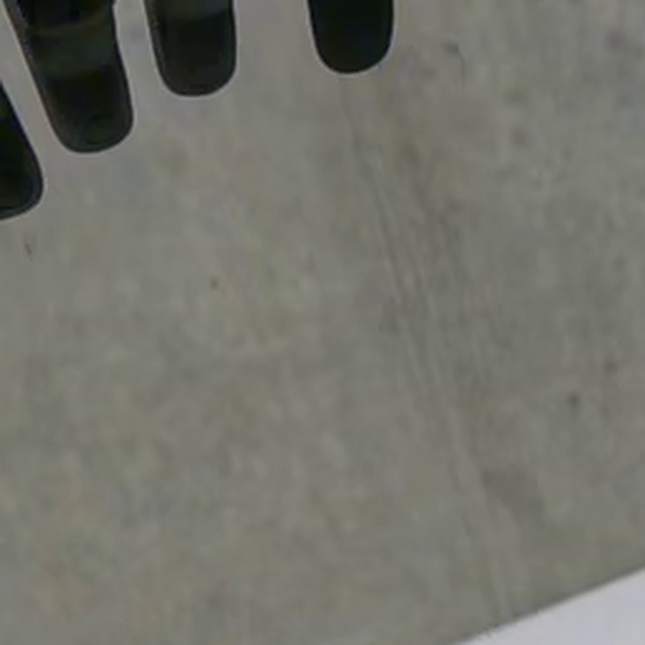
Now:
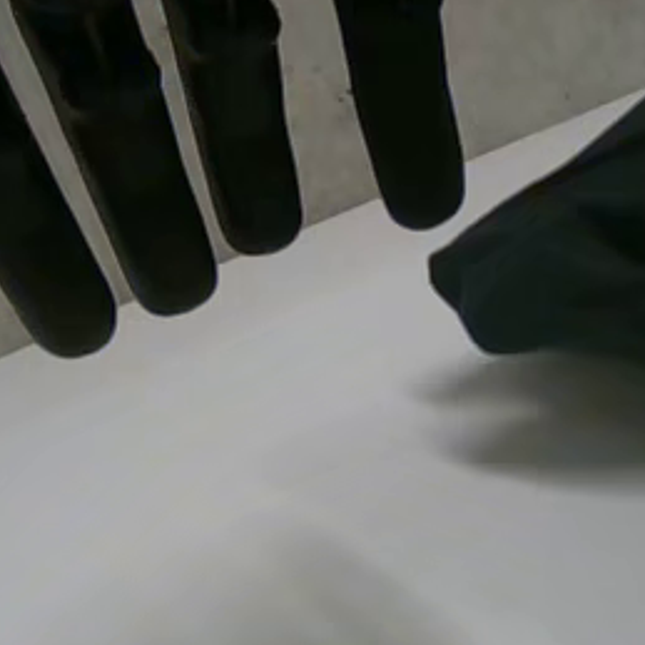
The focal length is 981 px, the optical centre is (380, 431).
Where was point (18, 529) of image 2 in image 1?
out of view
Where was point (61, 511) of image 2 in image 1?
out of view
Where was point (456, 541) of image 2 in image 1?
out of view
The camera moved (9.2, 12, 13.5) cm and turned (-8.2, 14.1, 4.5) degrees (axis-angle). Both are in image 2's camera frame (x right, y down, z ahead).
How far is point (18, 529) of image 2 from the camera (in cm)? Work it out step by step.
Same point in image 1: out of view, so can't triangulate
Estimated depth ≈ 35.4 cm
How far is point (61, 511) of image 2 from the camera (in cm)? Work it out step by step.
Same point in image 1: out of view, so can't triangulate
Estimated depth ≈ 35.9 cm
